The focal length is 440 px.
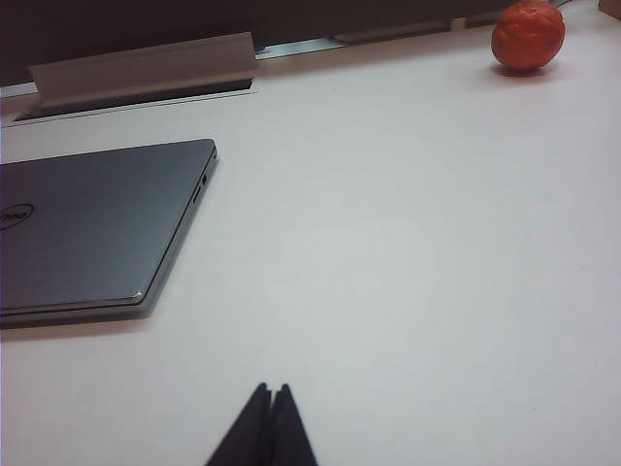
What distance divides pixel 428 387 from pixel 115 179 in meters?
0.34

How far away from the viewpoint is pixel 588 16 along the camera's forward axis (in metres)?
0.67

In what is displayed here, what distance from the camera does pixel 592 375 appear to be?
0.21 metres

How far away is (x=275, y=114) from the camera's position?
1.771ft

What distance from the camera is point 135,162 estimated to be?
44.0cm

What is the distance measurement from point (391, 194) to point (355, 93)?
239mm

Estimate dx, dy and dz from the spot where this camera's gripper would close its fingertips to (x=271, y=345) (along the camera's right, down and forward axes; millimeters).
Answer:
(-17, 29, 161)

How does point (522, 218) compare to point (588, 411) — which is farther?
point (522, 218)

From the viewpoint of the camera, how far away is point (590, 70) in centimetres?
50.5

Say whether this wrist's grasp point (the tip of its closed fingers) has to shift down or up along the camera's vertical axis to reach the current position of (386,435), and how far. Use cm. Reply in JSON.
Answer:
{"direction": "down", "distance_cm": 5.7}

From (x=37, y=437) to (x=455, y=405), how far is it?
0.704 feet

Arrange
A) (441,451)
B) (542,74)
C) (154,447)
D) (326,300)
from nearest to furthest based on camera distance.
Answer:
1. (441,451)
2. (154,447)
3. (326,300)
4. (542,74)

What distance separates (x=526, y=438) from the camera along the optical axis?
195mm

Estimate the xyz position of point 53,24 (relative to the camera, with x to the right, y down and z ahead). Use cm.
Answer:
(-41.5, -32.7, 69.8)

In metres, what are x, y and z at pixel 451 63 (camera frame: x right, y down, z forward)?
(0.179, -0.222, 0.586)

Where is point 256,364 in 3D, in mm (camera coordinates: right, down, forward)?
(-33, 74, 247)

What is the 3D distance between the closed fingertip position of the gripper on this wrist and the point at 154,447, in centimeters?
15.6

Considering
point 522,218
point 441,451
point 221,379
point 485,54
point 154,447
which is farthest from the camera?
point 485,54

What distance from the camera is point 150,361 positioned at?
10.23 inches

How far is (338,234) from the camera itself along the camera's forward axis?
33.1 centimetres

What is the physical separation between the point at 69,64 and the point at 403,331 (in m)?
0.71

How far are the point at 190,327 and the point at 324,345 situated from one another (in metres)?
0.09

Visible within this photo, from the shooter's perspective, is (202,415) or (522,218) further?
(522,218)

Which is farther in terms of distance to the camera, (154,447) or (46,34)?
(46,34)

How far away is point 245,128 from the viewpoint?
0.52 m

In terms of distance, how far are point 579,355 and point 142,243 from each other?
11.28 inches

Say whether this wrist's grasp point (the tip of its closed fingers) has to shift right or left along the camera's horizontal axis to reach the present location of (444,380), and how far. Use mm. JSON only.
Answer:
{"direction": "right", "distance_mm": 74}
